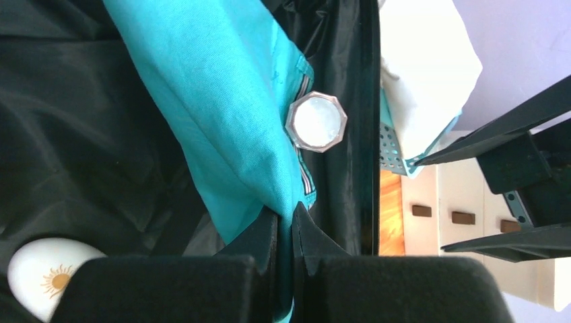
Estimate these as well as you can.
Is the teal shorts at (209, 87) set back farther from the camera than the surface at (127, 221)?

No.

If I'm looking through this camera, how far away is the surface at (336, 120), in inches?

12.2 inches.

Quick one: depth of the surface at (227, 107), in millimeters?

124 millimeters.

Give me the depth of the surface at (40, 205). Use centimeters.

23.0 centimeters.

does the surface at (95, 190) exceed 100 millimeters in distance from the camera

Yes.

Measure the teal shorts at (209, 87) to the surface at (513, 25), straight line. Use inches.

27.5 inches.

